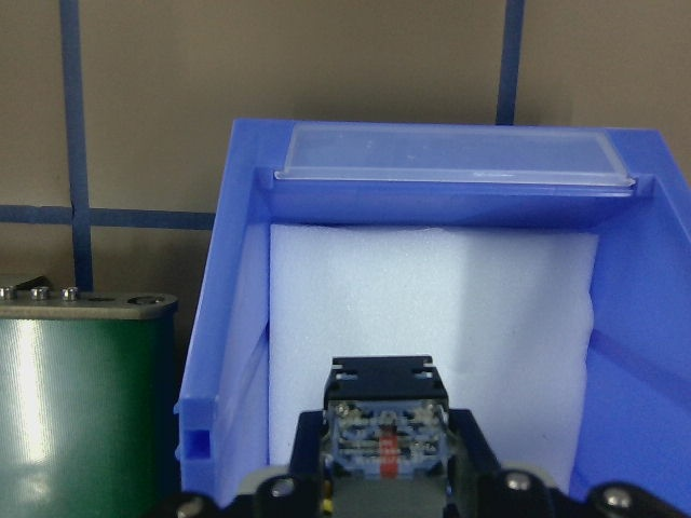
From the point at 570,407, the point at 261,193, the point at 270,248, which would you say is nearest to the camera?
the point at 261,193

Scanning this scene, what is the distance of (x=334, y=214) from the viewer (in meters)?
0.246

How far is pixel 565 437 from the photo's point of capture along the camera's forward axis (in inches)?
11.08

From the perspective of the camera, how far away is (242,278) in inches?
7.50

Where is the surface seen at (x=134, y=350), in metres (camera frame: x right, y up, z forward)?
(-0.095, -0.040, 0.223)

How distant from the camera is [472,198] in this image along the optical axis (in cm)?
22.5

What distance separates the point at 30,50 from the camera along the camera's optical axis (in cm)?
26.6

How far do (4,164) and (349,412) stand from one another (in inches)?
9.78

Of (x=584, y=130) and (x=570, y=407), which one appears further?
(x=570, y=407)

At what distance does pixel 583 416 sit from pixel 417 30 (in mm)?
230

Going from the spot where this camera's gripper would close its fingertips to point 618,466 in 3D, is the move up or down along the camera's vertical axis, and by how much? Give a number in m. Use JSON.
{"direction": "down", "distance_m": 0.045}

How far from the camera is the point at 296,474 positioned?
11.7 centimetres

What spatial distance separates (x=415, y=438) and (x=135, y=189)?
0.215 meters

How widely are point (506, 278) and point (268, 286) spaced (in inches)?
4.92

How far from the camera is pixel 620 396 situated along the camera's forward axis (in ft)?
0.804

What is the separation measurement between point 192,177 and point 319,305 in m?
0.101

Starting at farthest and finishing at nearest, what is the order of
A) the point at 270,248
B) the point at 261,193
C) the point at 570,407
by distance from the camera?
the point at 570,407, the point at 270,248, the point at 261,193

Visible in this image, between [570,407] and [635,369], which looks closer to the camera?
[635,369]

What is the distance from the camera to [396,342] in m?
0.269

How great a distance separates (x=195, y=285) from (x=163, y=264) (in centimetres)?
2.2

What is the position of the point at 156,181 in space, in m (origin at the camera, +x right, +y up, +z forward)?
(-0.107, 0.043, 0.279)

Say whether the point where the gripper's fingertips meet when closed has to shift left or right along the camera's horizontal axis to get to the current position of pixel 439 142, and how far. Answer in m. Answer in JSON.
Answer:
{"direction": "right", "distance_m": 0.030}

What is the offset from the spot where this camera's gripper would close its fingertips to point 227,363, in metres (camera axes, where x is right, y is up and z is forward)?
(-0.052, 0.022, 0.009)

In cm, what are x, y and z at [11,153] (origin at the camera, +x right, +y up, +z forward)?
(-18.5, 5.8, 27.4)

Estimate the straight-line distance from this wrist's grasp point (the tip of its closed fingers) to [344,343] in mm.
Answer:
109

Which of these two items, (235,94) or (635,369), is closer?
(635,369)

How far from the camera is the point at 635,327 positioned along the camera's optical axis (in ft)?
0.768
